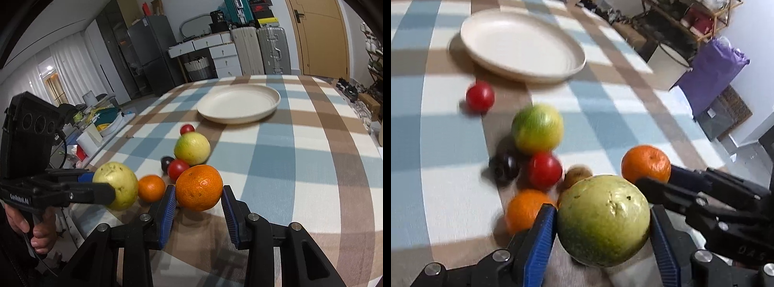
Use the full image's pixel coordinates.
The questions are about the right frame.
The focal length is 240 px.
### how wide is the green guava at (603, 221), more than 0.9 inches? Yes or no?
Yes.

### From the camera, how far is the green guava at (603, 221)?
It's roughly 99 millimetres from the lens.

